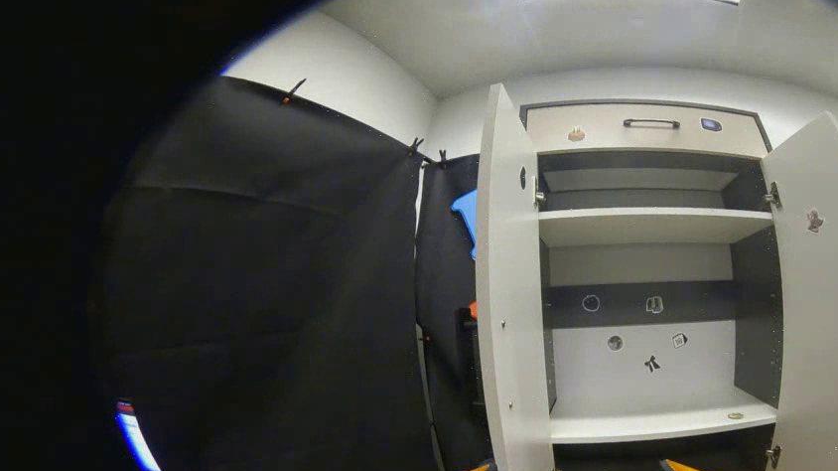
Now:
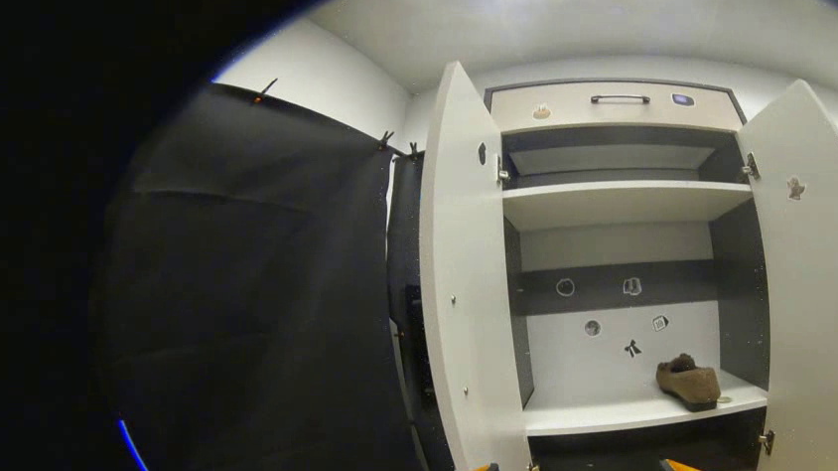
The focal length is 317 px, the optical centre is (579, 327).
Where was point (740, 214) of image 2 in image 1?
[760, 239]
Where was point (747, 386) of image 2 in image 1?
[758, 403]
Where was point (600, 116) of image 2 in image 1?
[632, 140]
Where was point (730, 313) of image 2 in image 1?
[746, 333]
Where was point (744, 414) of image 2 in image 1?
[753, 430]
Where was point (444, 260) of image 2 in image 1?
[496, 286]
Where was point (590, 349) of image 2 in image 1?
[612, 363]
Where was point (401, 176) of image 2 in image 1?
[431, 183]
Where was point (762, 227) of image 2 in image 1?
[780, 253]
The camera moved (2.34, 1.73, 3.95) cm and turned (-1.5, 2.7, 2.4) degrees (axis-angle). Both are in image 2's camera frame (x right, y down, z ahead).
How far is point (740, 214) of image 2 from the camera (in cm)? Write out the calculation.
Match in image 1: (760, 239)
Lens distortion: too large to triangulate
Depth by eye: about 58.3 cm
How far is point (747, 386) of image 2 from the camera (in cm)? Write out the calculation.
Match in image 1: (758, 403)
Lens distortion: too large to triangulate
Depth by eye: about 60.7 cm
